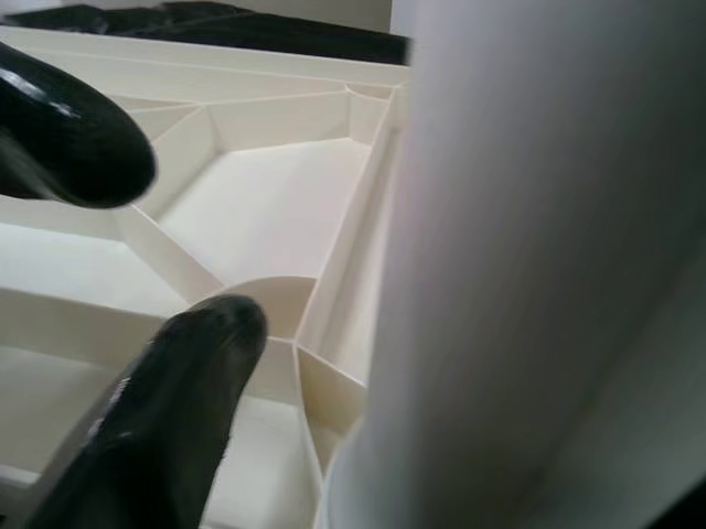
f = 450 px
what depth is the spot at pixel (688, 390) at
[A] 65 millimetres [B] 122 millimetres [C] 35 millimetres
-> [A] 65 millimetres
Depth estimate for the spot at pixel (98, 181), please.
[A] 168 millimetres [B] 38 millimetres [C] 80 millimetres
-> [C] 80 millimetres
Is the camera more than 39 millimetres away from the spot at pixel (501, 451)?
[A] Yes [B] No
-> [A] Yes
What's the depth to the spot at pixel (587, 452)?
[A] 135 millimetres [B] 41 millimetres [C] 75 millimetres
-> [C] 75 millimetres
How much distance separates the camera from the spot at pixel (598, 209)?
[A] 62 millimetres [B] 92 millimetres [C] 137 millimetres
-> [A] 62 millimetres
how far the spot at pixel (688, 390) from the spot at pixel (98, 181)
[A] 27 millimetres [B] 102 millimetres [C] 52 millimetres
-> [B] 102 millimetres
